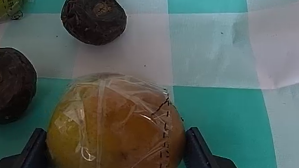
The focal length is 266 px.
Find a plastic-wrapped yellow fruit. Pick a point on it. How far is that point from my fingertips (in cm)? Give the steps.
Where the fingertips would meet: pixel (119, 140), depth ~ 12.9 cm
Plastic-wrapped yellow fruit: pixel (112, 135), depth ~ 9.6 cm
Ahead = object depth - fingertip depth = 9.6 - 12.9 = -3.3 cm
Right of the fingertips ~ -0.3 cm
Down from the fingertips ~ -1.1 cm
Straight-line distance = sqrt(ahead**2 + right**2 + down**2) = sqrt((-3.3)**2 + (-0.3)**2 + (-1.1)**2) = 3.5 cm
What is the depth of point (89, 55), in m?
0.159
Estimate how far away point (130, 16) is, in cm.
17.6
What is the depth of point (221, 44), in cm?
15.7
